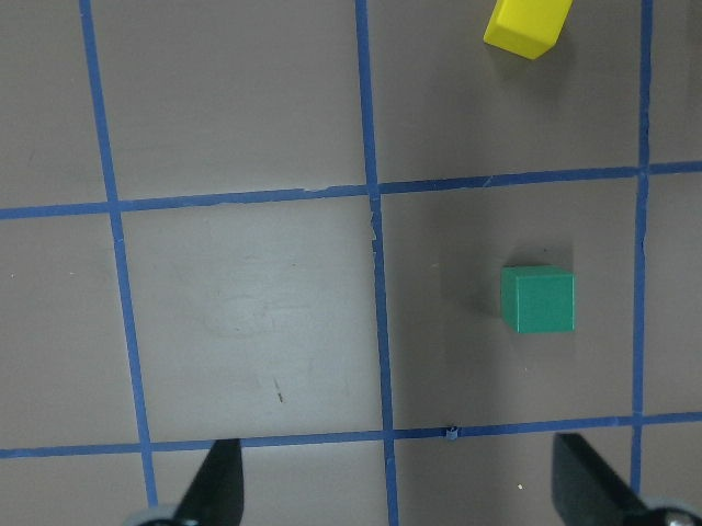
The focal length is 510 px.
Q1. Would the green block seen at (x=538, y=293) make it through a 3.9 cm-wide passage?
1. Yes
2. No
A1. 2.

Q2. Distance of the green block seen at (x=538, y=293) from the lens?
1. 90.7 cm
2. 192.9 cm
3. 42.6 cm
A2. 3.

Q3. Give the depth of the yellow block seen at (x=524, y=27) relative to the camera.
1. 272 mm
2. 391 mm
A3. 2.

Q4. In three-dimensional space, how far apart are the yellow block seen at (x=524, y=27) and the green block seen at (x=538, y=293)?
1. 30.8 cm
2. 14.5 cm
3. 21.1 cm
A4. 3.

